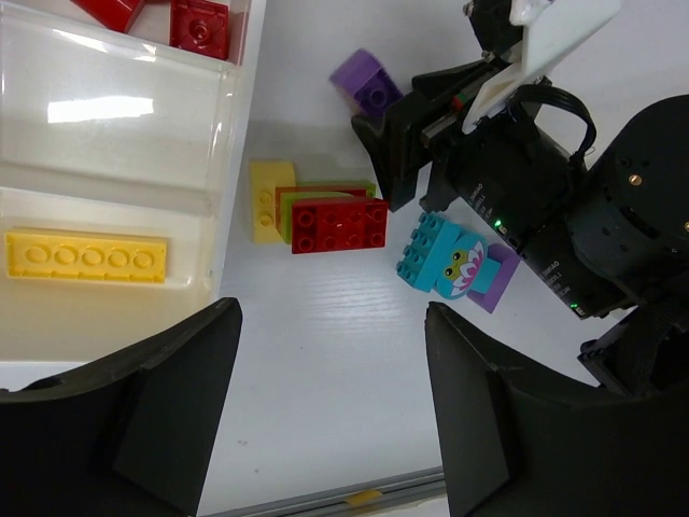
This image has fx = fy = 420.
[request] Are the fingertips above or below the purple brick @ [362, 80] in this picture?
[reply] In the picture, the fingertips are below the purple brick @ [362, 80].
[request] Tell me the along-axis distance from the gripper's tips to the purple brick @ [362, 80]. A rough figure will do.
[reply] Approx. 21 cm.
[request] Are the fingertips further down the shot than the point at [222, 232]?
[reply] Yes.
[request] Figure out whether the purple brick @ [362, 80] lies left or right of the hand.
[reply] Right, judging by the image.
